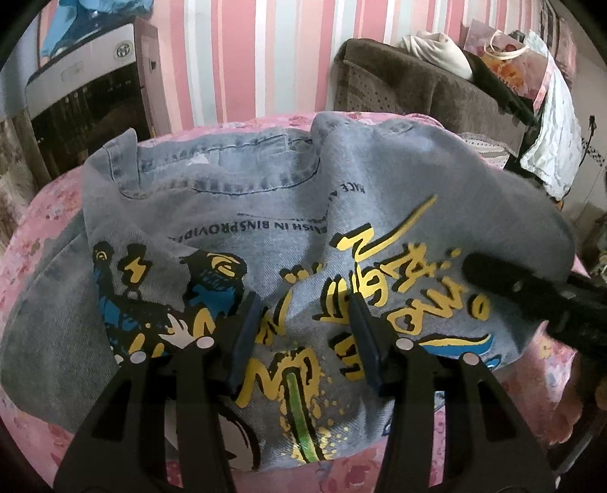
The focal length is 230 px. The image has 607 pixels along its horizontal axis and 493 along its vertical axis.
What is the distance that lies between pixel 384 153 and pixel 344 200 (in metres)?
0.059

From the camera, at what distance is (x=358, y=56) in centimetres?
57.9

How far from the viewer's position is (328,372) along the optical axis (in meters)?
0.096

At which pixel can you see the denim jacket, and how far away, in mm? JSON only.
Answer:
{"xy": [266, 235], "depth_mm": 144}

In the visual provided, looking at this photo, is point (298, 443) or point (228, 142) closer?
point (298, 443)

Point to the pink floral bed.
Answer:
(34, 242)

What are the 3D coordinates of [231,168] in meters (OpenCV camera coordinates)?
(-0.062, -0.064, 0.190)

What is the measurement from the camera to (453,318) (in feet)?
0.318

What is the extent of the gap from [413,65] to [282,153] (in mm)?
542

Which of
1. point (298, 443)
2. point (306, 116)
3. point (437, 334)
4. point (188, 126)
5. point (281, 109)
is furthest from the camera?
point (281, 109)

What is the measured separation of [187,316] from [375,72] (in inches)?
30.15

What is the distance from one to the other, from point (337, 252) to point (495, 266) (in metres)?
0.095

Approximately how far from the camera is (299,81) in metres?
0.732

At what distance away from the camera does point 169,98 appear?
23.83 inches

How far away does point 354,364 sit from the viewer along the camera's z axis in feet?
0.315

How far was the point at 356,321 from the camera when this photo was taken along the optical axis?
0.097 m

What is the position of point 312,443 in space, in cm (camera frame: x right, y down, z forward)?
(0.4, 8.4, 7.2)

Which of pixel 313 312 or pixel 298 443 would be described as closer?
pixel 298 443

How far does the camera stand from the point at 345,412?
0.270ft
